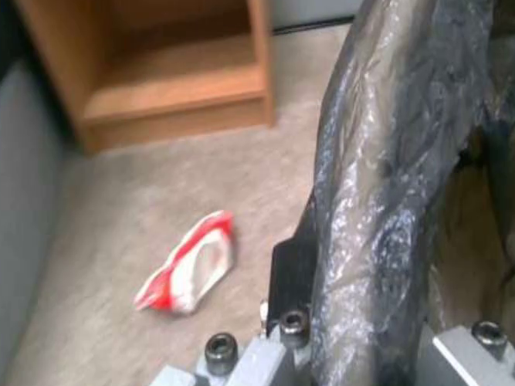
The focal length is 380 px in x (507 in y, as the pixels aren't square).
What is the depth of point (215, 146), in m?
0.785
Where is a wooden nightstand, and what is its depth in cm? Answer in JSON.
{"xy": [157, 54], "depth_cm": 89.7}
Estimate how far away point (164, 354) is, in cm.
54.2
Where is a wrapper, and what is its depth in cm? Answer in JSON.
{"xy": [190, 267], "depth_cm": 54.8}
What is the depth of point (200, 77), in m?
0.821
